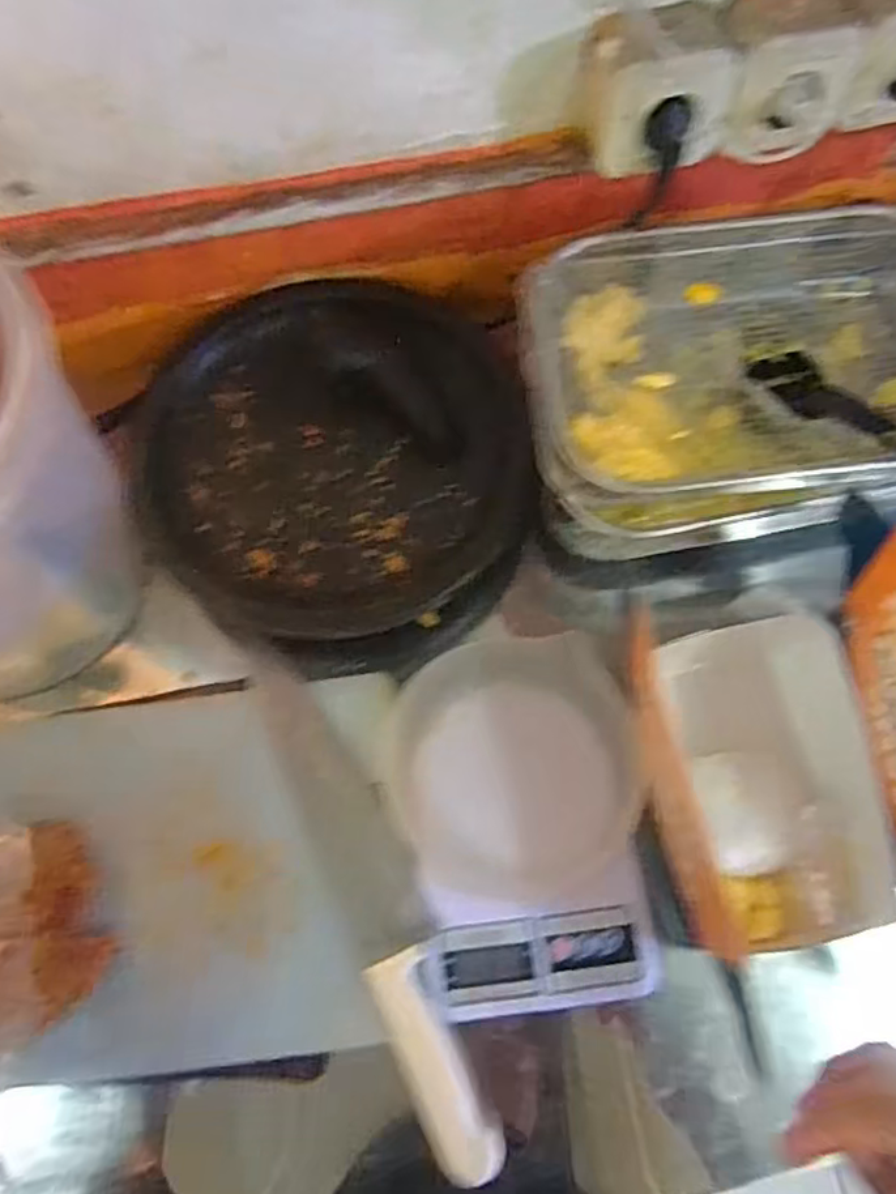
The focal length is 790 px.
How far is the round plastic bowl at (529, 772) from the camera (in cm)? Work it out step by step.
Edge pixels: (515, 636), (515, 908)
True size ≈ 17.4 cm
Size in the image = 908 − 636 = 272 px
Distance from the camera = focal length × true size ÷ size in the image = 790 × 17.4 ÷ 272 = 50.5 cm
